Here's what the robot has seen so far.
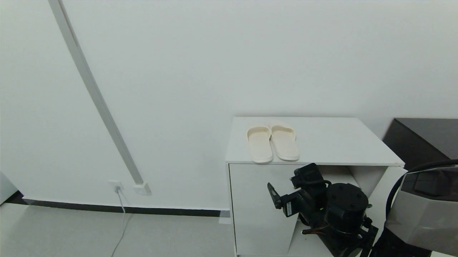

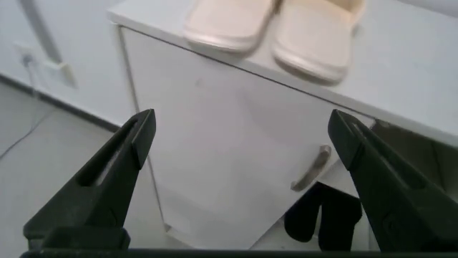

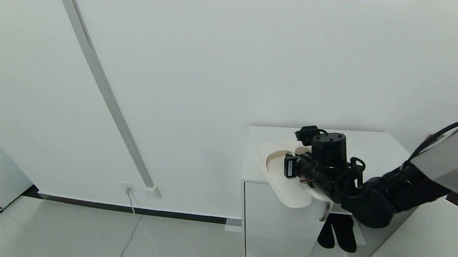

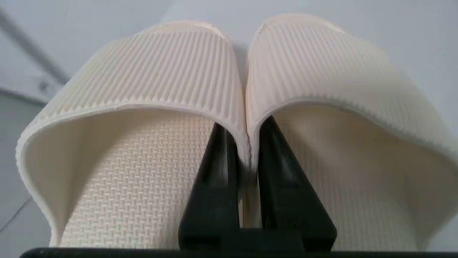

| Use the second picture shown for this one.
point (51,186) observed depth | 0.809 m |
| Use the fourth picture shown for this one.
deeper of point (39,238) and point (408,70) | Point (39,238) |
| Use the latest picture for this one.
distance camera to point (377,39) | 0.218 m |
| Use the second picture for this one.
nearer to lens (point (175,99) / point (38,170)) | Point (175,99) |
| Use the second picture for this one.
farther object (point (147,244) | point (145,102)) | Point (147,244) |
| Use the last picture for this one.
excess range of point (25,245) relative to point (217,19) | 0.564 m |
